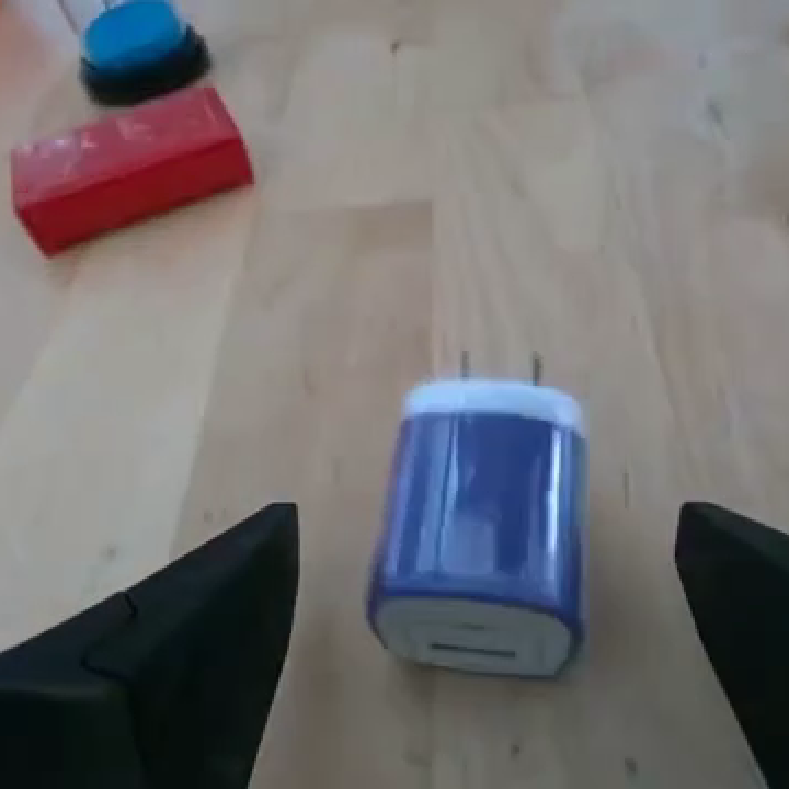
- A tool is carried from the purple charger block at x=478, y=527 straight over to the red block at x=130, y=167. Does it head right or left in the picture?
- Left.
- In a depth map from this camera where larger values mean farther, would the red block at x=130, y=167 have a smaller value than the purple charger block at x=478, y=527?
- No.
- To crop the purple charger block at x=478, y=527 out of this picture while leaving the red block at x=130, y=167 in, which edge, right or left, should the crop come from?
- Right.
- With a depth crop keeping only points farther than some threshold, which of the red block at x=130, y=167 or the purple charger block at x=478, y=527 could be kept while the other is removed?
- The red block.
